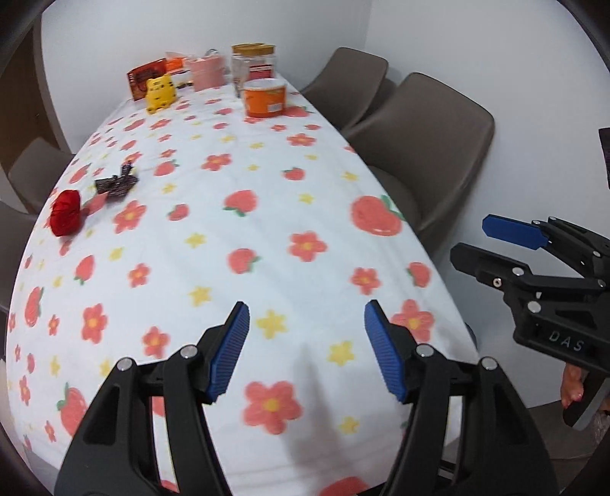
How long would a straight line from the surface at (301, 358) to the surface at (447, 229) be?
Approx. 33.2 inches.

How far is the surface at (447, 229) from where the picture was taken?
Approx. 31.5 inches.

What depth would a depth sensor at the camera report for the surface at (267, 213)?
Approx. 11.7 inches.

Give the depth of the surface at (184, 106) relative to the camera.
Approx. 21.7 inches.

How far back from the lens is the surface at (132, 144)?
Approx. 16.7 inches.

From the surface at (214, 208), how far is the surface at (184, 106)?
Approx. 20.4 inches.

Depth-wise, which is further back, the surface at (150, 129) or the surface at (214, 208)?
The surface at (150, 129).

